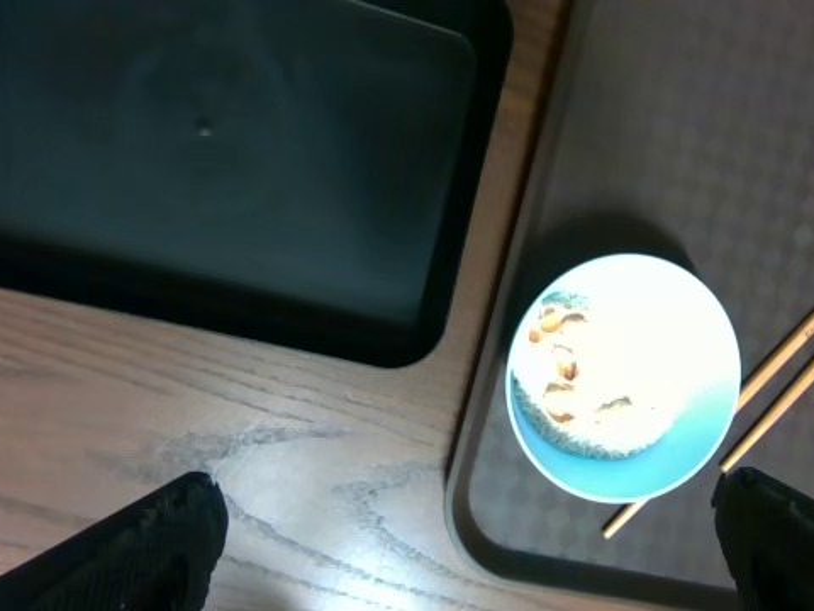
Query: In terms of the image's left and right, which way does the bowl located at (623, 377) go to reach the black tray located at (173, 153)?
Result: Left.
Query: For reaching the bowl located at (623, 377), does the black tray located at (173, 153) go up or down in the picture?
Result: Down.
